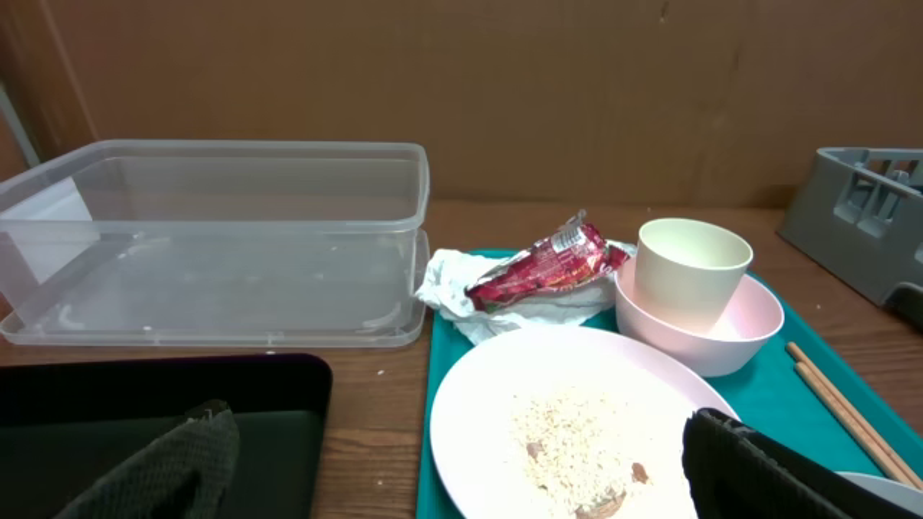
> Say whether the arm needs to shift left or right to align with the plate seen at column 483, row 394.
Right
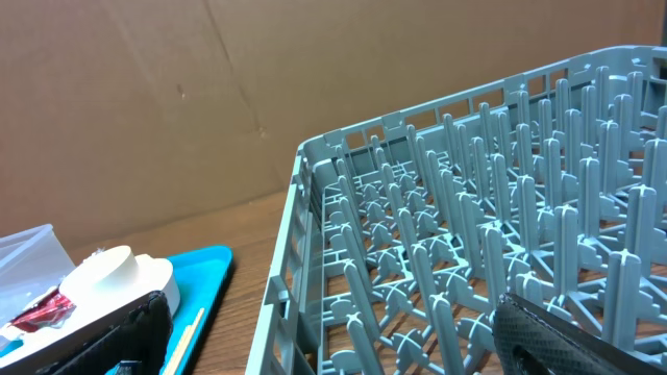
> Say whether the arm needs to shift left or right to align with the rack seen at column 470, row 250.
Right
